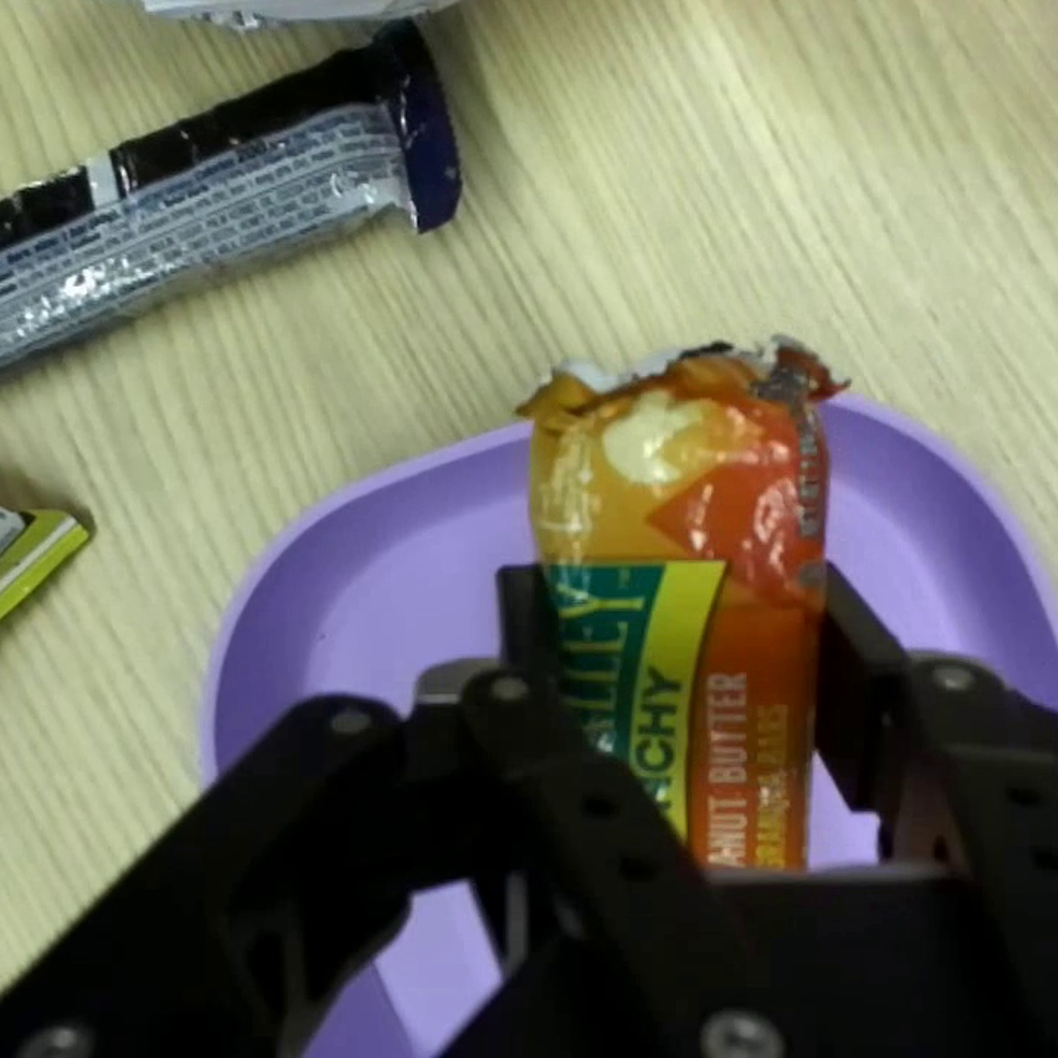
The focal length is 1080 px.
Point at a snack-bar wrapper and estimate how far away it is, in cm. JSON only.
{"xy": [676, 460], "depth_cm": 14.6}
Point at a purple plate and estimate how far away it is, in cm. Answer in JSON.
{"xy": [363, 604], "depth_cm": 26.2}
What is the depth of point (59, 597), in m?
0.272
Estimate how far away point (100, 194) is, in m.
0.245
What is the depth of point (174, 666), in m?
0.270
